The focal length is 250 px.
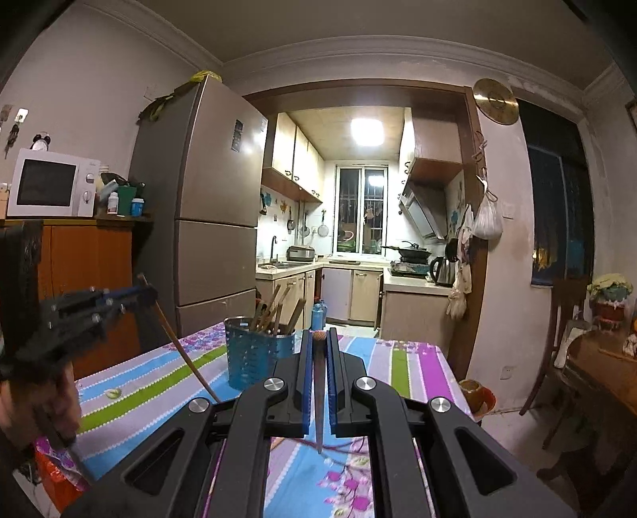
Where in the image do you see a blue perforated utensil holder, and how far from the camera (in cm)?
(255, 355), 42.4 cm

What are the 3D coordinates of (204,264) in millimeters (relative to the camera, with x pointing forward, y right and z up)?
(995, -493, 31)

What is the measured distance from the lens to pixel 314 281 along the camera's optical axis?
2873 mm

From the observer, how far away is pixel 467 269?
1.251 metres

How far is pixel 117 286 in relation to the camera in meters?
0.785

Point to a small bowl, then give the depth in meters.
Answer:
(474, 393), 0.975 meters

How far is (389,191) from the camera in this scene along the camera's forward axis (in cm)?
338.7

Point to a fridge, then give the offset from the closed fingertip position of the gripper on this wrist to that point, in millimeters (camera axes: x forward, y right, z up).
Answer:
(215, 207), offset (892, -460, 325)

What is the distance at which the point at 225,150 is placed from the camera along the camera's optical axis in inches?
39.68

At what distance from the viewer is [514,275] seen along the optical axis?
108.9 centimetres

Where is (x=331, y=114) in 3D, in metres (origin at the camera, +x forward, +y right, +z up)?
(2.089, 0.140, 1.569)

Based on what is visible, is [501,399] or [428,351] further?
[501,399]

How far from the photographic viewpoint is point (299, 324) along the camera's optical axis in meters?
2.425

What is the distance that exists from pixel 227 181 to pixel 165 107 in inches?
23.85

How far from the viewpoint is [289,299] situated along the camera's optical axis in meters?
2.104

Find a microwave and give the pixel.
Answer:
[52, 183]

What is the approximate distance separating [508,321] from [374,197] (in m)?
2.781

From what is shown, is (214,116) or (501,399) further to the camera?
(501,399)

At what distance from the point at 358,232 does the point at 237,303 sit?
106.01 inches

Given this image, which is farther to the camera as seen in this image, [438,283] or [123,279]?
[438,283]

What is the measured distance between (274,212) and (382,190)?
65.60 inches
